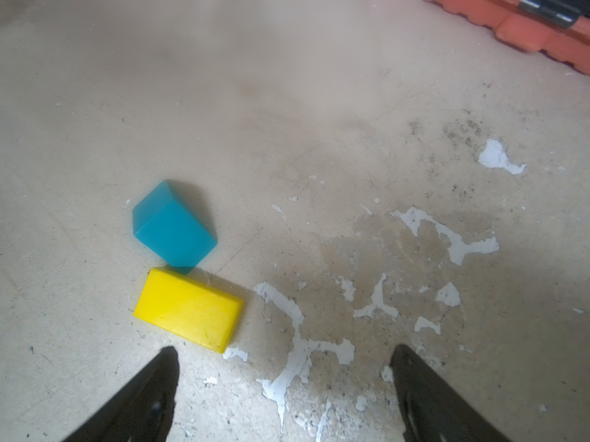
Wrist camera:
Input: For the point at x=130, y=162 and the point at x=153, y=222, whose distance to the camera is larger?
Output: In terms of distance to the camera, between the point at x=130, y=162 and the point at x=153, y=222 the larger belongs to the point at x=130, y=162.
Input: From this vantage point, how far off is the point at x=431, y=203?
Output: The distance between the lens and the point at x=431, y=203 is 17.3 centimeters.
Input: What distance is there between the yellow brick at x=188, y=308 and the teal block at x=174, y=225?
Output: The straight-line distance between the yellow brick at x=188, y=308 and the teal block at x=174, y=225 is 4.6 centimeters.
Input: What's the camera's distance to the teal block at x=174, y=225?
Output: The teal block at x=174, y=225 has a depth from the camera of 14.5 centimeters.
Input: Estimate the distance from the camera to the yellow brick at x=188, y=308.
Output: From the viewpoint of this photo, the yellow brick at x=188, y=308 is 14.3 centimeters away.
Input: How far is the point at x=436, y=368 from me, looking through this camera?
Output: The estimated depth of the point at x=436, y=368 from the camera is 15.4 centimeters.
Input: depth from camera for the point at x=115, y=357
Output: The z-distance from the camera to the point at x=115, y=357 is 15.0 centimeters.
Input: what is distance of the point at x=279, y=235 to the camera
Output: Seen from the camera, the point at x=279, y=235 lies at a depth of 16.7 centimeters.
